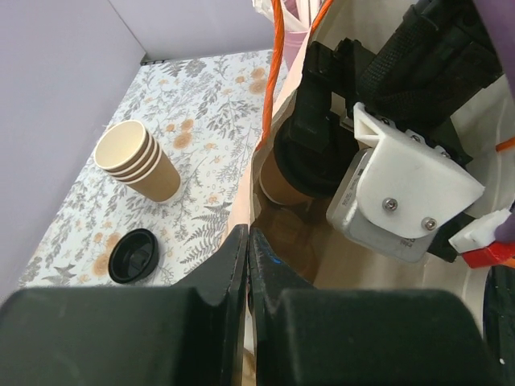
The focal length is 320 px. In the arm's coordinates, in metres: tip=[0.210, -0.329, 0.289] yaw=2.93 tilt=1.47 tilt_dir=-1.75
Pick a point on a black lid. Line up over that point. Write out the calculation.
Black lid: at (134, 256)
Spot straight below the gripper: (325, 334)
Offset right in the picture ≈ -0.282 m
Offset up in the picture ≈ 0.128 m
Picture right, in the arm's axes = (cos(yaw), sin(yaw)) = (cos(2.93), sin(2.93)) = (-0.978, 0.210)
Picture up, in the arm's axes = (-sin(yaw), cos(yaw)) = (-0.210, -0.978)
Move = offset right × picture right + offset up × picture up = -0.282 × (-0.978, 0.210) + 0.128 × (-0.210, -0.978) = (0.249, -0.184) m
Target = tip + move = (0.210, -0.329) + (0.249, -0.184) = (0.459, -0.513) m
Length of the move = √(0.249² + (-0.184)²) = 0.310 m
Lined up before moving (within 0.02 m)? 0.310 ≥ 0.02, so no
